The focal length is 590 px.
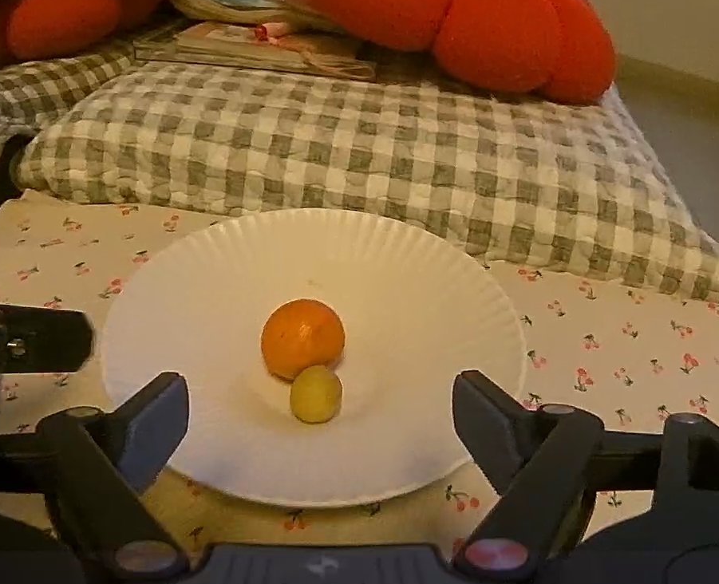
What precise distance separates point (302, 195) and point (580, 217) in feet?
0.657

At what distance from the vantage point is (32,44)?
0.522 m

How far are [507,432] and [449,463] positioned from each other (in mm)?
135

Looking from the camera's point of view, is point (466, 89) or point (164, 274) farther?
point (466, 89)

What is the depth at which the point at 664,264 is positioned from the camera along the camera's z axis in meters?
0.396

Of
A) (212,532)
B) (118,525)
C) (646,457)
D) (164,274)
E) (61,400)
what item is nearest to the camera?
(118,525)

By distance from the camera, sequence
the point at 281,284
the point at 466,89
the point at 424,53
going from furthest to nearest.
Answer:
1. the point at 424,53
2. the point at 466,89
3. the point at 281,284

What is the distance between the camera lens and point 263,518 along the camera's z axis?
0.254 meters

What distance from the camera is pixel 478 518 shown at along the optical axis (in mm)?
260

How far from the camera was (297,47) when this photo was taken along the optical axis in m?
0.542

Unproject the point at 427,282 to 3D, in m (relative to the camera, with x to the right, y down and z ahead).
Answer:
(0.040, -0.006, 0.345)

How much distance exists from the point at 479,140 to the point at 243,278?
8.16 inches

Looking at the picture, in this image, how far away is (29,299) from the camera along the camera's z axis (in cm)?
35.2

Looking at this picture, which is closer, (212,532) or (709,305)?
(212,532)

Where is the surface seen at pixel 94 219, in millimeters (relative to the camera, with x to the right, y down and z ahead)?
(-203, -53, 421)

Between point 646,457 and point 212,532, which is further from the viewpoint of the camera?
point 212,532

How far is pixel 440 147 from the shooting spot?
1.385 ft

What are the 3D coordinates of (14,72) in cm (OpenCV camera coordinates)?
(-34.1, -21.4, 48.8)

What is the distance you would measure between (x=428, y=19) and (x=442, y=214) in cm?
17.1

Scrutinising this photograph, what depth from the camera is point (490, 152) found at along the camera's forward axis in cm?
42.1

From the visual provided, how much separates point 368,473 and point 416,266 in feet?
0.486

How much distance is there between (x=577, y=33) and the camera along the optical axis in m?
0.478

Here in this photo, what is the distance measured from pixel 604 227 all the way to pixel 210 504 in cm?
31.6
